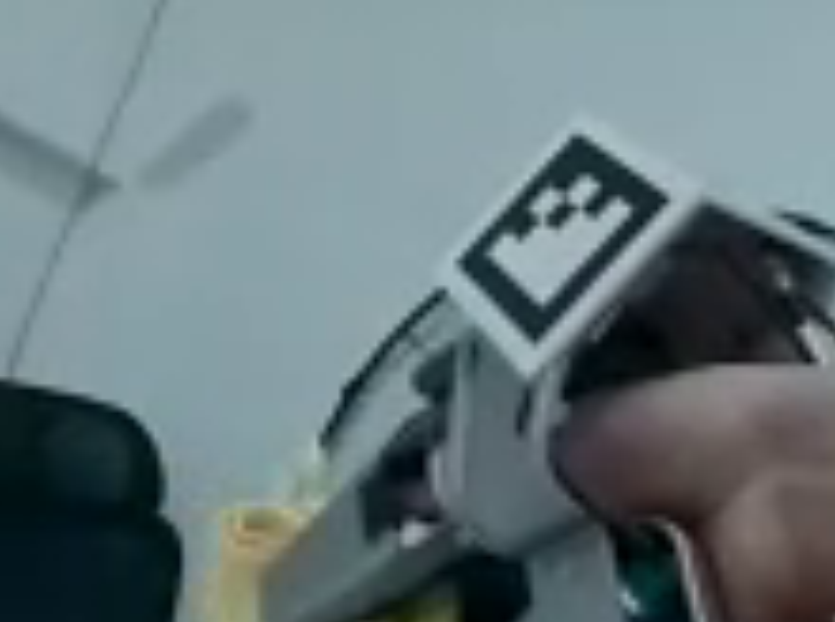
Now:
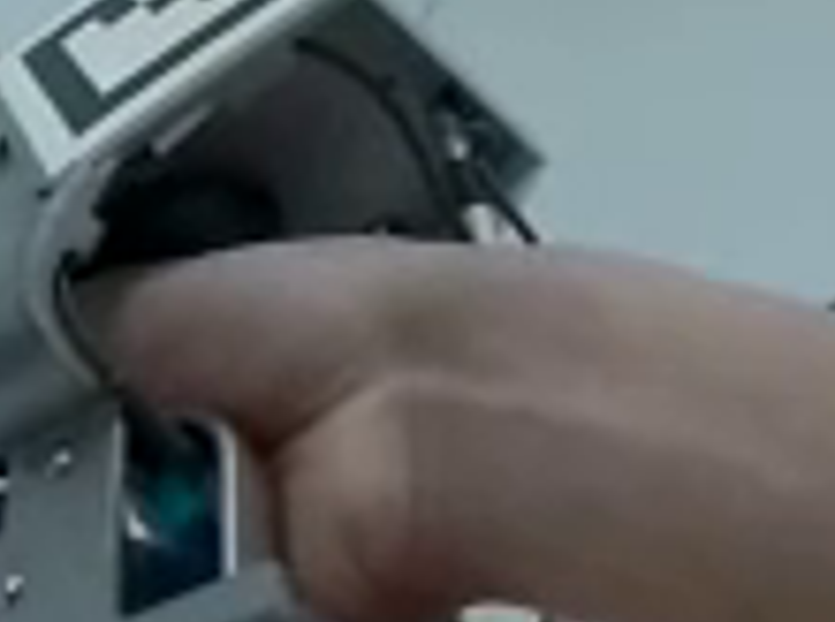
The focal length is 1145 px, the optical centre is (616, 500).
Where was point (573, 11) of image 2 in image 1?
out of view
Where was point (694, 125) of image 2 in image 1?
[476, 41]
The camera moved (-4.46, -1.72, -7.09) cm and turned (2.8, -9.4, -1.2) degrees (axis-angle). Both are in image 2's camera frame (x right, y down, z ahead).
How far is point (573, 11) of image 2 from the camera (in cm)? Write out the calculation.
In image 1: out of view, so can't triangulate
Estimated depth: about 186.6 cm
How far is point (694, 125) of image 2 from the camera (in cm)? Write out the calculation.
In image 1: (476, 41)
Lens distortion: too large to triangulate
Estimated depth: about 179.6 cm
